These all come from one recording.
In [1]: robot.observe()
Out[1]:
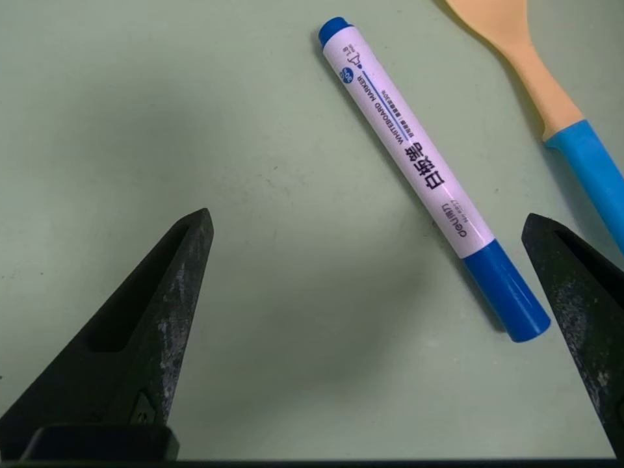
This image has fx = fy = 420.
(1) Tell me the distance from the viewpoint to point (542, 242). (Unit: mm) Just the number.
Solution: 108
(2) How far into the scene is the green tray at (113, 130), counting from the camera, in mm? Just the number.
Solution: 178
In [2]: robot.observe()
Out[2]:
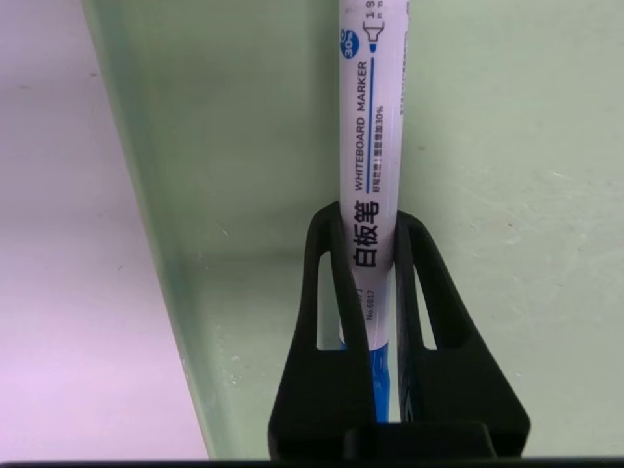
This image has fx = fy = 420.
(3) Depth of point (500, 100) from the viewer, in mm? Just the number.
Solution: 117
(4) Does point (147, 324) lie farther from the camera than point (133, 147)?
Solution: Yes
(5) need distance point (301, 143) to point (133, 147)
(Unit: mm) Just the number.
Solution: 51
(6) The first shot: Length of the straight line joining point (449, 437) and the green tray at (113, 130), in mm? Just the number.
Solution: 185
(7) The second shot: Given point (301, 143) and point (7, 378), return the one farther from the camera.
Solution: point (7, 378)
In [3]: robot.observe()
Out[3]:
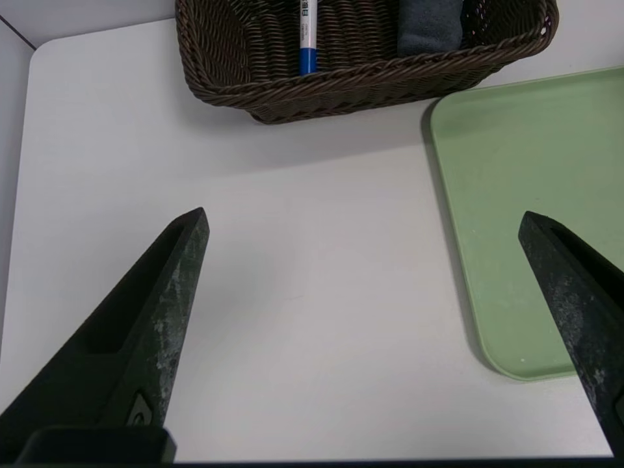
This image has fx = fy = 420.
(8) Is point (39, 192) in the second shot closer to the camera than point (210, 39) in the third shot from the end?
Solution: Yes
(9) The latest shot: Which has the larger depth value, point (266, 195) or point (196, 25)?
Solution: point (266, 195)
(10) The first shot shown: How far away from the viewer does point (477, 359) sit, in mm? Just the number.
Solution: 164
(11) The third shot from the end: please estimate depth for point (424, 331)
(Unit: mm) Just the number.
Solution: 166
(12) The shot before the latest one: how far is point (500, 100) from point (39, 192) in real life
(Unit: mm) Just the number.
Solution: 143
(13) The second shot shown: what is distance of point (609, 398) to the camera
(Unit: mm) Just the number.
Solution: 152
